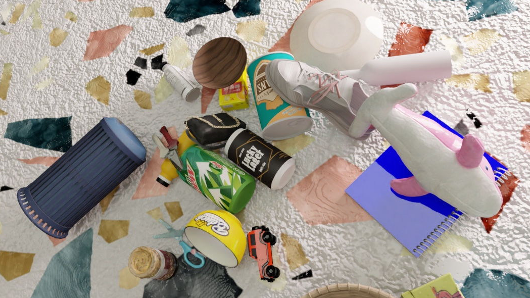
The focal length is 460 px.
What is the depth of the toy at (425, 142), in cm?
75.6
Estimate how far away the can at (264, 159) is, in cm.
89.2
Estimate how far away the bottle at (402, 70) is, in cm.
87.3
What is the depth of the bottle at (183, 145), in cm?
96.8
